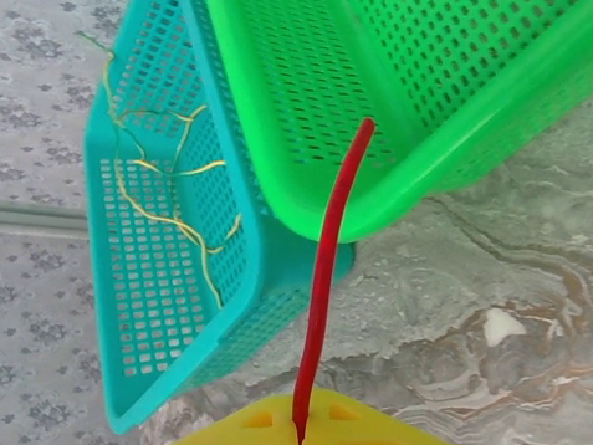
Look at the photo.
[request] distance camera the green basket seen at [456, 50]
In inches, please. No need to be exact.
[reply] 11 in or so.
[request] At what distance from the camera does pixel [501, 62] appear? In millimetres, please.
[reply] 251 mm from the camera.
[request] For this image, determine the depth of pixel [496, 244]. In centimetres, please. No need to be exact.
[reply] About 25 cm.
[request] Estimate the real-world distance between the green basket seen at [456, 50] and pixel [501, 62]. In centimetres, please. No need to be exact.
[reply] They're about 3 cm apart.
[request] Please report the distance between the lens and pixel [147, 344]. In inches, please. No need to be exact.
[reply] Roughly 17 in from the viewpoint.
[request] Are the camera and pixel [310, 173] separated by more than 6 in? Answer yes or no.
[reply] Yes
